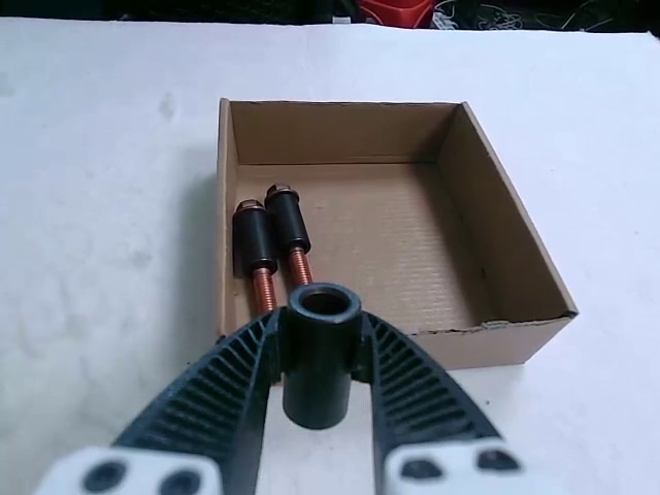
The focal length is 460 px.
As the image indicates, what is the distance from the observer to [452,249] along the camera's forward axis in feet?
0.911

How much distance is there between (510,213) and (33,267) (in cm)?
25.1

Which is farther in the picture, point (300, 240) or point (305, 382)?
point (300, 240)

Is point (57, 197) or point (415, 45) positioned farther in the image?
point (415, 45)

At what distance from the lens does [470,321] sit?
24.8cm

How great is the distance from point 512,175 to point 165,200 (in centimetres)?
23.0

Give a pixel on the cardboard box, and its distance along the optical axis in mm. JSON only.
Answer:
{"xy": [499, 238], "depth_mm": 253}

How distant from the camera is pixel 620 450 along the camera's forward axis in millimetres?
216

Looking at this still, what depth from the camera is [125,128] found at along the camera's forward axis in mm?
315

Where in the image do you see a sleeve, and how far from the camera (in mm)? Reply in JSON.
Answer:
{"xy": [323, 362], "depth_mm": 126}

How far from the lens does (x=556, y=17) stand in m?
2.116

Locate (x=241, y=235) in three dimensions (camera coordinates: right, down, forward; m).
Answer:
(-0.053, -0.007, 0.254)

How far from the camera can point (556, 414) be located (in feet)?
0.734

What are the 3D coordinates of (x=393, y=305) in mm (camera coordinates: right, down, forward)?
(29, 31, 250)

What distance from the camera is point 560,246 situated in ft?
0.951

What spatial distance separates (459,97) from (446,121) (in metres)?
0.098

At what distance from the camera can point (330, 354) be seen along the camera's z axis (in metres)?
0.125

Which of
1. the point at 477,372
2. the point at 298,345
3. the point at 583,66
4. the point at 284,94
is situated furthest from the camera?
the point at 583,66

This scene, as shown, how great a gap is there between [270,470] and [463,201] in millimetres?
188
